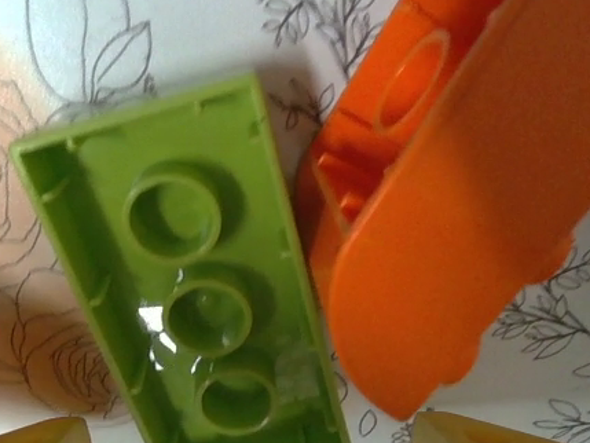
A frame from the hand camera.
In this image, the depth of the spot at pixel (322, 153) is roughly 8 centimeters.
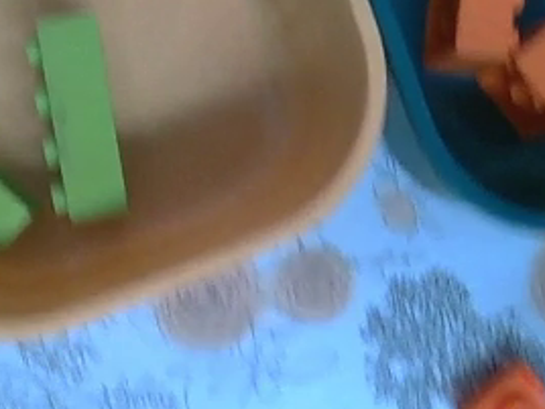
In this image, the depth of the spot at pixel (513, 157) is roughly 31 centimeters.
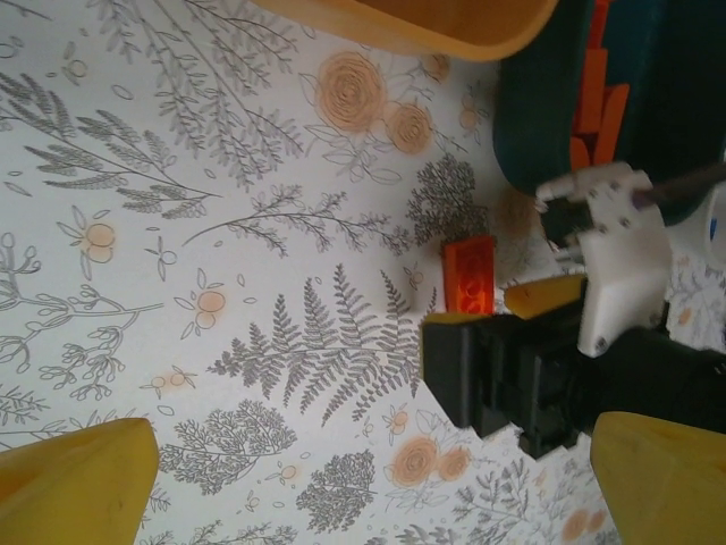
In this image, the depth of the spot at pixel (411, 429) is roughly 31 centimeters.
